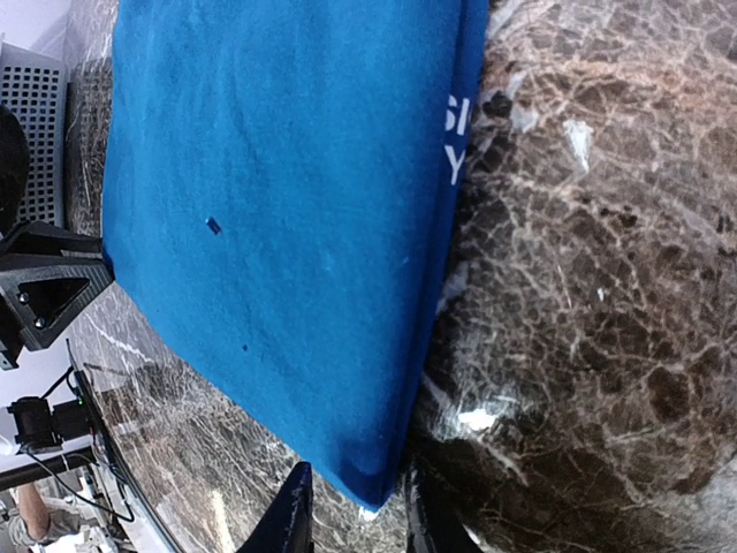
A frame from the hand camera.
How much farther the point at (223, 504) is than the point at (462, 462) from the camera: 11 cm.
From the lens, the point at (323, 429) is about 10 cm away.
Between the point at (560, 347) and the point at (382, 497), the one that comes first in depth is the point at (560, 347).
The straight-line distance between the point at (382, 497) and the point at (560, 347) is 6 cm.
